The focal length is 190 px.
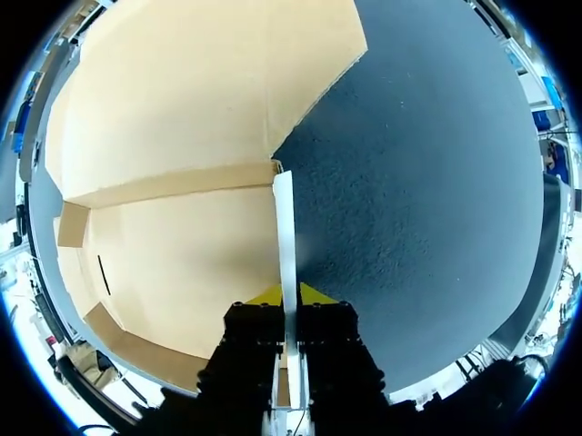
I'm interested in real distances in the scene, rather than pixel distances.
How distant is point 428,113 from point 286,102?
98mm

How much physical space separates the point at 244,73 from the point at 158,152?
7.6 cm

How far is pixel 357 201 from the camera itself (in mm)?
104

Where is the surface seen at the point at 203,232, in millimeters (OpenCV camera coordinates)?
(-55, 8, 108)

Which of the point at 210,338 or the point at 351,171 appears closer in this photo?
the point at 351,171

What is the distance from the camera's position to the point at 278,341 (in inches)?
2.42

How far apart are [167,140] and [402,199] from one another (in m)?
0.154

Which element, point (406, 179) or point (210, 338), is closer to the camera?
point (406, 179)

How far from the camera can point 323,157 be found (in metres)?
0.101

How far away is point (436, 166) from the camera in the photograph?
0.323 feet

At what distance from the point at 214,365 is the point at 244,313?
0.029 metres

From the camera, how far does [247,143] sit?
0.328 ft

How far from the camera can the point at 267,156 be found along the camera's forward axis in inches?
3.99

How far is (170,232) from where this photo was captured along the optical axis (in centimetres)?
10.9

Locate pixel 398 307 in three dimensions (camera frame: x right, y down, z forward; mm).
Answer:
(78, 66, 115)

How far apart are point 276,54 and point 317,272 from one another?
142mm

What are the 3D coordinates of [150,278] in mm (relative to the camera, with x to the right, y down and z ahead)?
(-113, 48, 115)

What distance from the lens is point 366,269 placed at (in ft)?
0.360

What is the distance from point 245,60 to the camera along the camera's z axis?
9.0 cm

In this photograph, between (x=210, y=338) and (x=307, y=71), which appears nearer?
(x=307, y=71)

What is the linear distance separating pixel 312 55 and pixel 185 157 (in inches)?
4.06
